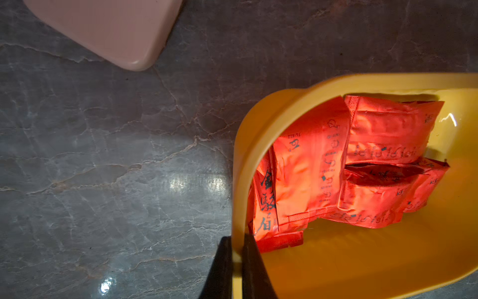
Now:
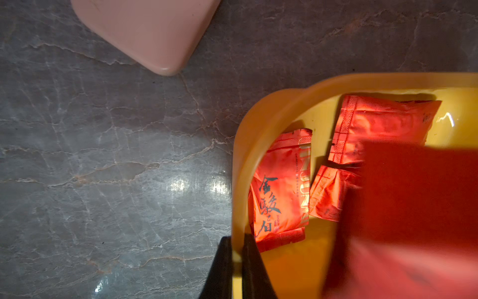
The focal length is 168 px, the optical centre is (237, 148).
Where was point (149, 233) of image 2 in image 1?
[137, 236]
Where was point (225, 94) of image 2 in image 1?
[204, 88]
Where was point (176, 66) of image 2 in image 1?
[145, 61]
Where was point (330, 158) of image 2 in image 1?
moved
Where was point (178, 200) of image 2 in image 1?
[164, 201]
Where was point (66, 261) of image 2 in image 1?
[54, 268]
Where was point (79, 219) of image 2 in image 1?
[62, 225]
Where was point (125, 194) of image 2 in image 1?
[108, 198]
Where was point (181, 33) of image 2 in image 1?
[145, 22]
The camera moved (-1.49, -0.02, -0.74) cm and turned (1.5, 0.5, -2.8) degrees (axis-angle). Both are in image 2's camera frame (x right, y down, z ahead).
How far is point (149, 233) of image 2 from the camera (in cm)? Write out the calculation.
In image 1: (137, 236)
Lens distortion: small, but non-square pixels can throw off triangulation
Depth ≈ 17.0 cm
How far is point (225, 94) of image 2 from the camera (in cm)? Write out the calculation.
In image 1: (204, 88)
Lens distortion: small
With the camera's turn undone = (204, 88) rotated by (-1.5, -0.5, 2.8) degrees = (206, 91)
Shift in x = 206 - 225 = -19 px
Pixels from centre = 206 - 237 = -31 px
Depth = (focal length · move right - pixels from centre · move ahead) / shift = (168 · (-1.49) - (-31) · (-0.74)) / (-19) = (-250.32 - 22.94) / (-19) = -273.26 / (-19) = 14.4 cm
